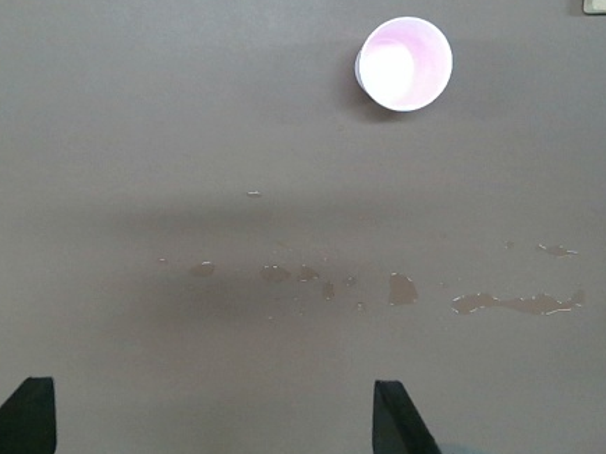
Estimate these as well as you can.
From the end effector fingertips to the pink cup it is 419 millimetres.
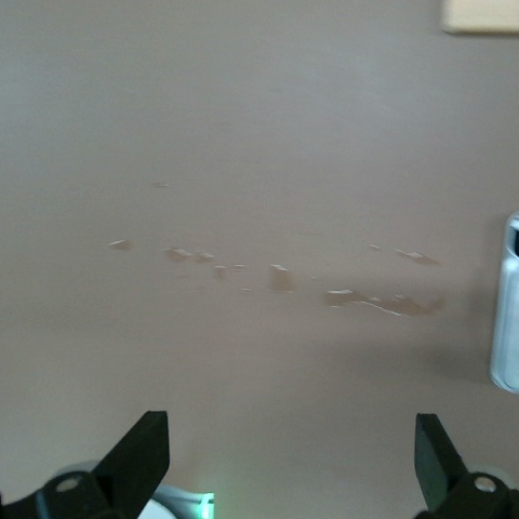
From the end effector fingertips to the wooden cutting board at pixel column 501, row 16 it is 437 millimetres.
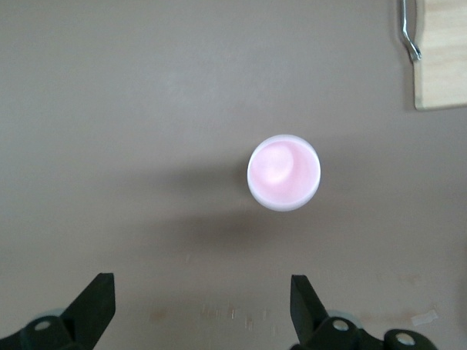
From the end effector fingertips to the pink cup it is 242 millimetres.
